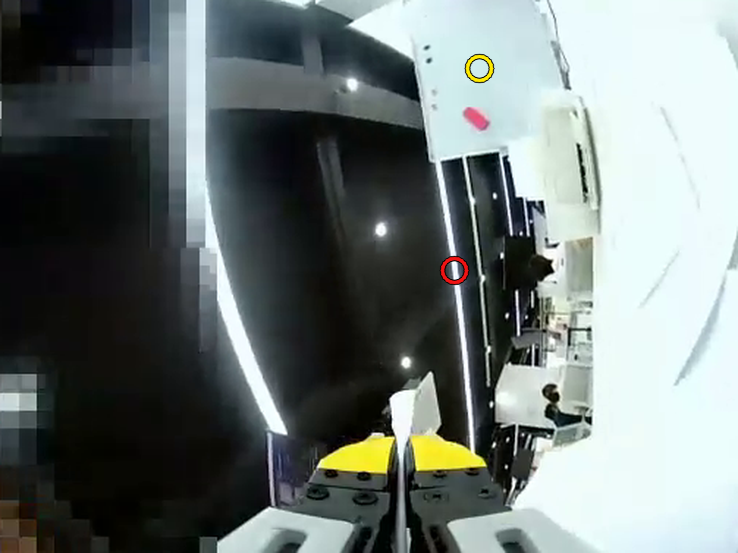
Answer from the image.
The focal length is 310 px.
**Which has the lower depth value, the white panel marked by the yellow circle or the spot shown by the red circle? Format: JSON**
{"result": "white panel marked by the yellow circle"}

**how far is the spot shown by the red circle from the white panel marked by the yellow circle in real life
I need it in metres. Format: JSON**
{"result_m": 3.6}

